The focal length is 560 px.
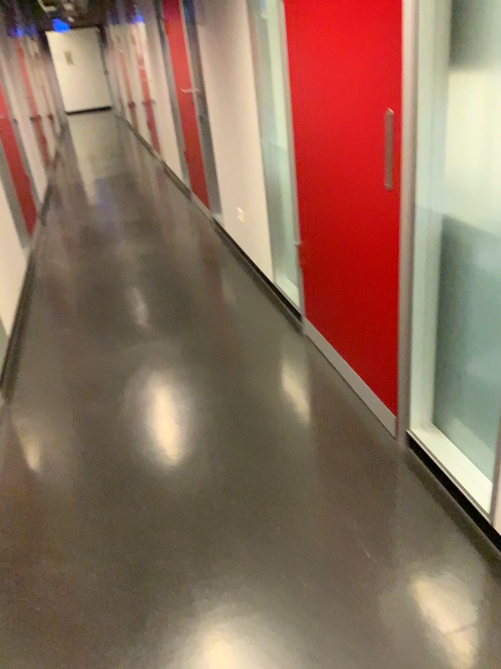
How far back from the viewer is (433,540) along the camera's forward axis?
5.39 ft

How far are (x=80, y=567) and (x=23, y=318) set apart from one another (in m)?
1.87

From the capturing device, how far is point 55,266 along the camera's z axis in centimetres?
426

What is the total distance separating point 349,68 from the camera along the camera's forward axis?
1.82 m

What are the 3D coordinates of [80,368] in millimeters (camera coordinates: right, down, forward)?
(-854, 209, 2832)

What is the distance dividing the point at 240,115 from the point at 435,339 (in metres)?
2.02

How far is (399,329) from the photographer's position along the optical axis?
6.06ft

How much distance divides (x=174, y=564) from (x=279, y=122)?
2064mm

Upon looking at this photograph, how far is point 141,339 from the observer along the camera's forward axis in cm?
306

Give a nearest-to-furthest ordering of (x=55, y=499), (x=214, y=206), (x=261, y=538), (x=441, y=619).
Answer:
(x=441, y=619) → (x=261, y=538) → (x=55, y=499) → (x=214, y=206)

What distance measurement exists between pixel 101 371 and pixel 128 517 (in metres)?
1.07

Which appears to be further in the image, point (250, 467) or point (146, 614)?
point (250, 467)

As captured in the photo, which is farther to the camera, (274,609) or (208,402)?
(208,402)

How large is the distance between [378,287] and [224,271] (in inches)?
78.6

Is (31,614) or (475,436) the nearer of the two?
(31,614)

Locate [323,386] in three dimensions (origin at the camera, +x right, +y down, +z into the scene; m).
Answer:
(0.33, 0.26, 2.45)

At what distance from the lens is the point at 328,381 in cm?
247

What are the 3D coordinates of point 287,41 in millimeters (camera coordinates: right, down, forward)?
(159, -1202, 2357)

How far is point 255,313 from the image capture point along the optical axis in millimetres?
3193

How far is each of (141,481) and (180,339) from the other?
1.10m

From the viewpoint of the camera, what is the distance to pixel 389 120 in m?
1.66

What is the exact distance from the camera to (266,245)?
3.43 m

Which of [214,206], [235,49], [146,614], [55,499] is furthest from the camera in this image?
[214,206]
